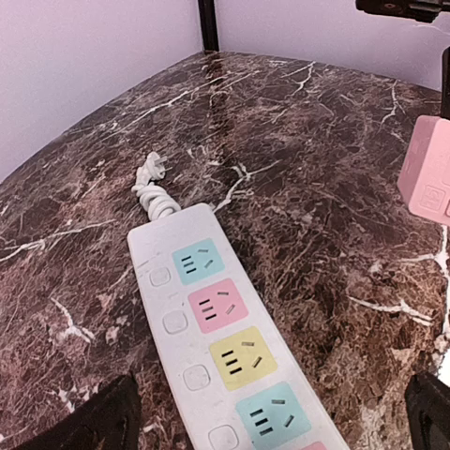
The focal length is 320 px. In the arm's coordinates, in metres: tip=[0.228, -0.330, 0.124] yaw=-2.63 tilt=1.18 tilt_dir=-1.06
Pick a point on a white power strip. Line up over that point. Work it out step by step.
White power strip: at (243, 393)
Going straight down, the gripper lands at: (279, 429)
Gap right in the picture ≈ -0.021 m
Gap up in the picture ≈ 0.022 m
Picture right, in the arm's axes = (cos(yaw), sin(yaw)) = (cos(-2.63), sin(-2.63)) = (-0.872, -0.490)
Picture up, in the arm's axes = (-sin(yaw), cos(yaw)) = (0.490, -0.872)
Move = gap right * picture right + gap up * picture up = -0.021 * (-0.872, -0.490) + 0.022 * (0.490, -0.872) = (0.029, -0.009) m
Target = tip + move = (0.228, -0.330) + (0.029, -0.009) = (0.257, -0.339) m
Length of the move = sqrt(0.029^2 + (-0.009)^2) = 0.030 m
Lined up before moving (within 0.02 m)? 0.030 >= 0.02, so no
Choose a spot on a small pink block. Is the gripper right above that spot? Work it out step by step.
Small pink block: at (447, 187)
Going straight down, the gripper lands at: (279, 429)
Gap right in the picture ≈ 0.099 m
Gap up in the picture ≈ 0.103 m
Picture right, in the arm's axes = (cos(yaw), sin(yaw)) = (cos(-2.63), sin(-2.63)) = (-0.872, -0.490)
Picture up, in the arm's axes = (-sin(yaw), cos(yaw)) = (0.490, -0.872)
Move = gap right * picture right + gap up * picture up = 0.099 * (-0.872, -0.490) + 0.103 * (0.490, -0.872) = (-0.036, -0.138) m
Target = tip + move = (0.228, -0.330) + (-0.036, -0.138) = (0.192, -0.468) m
Length of the move = sqrt((-0.036)^2 + (-0.138)^2) = 0.143 m
Lined up (within 0.02 m)? 0.143 >= 0.02, so no
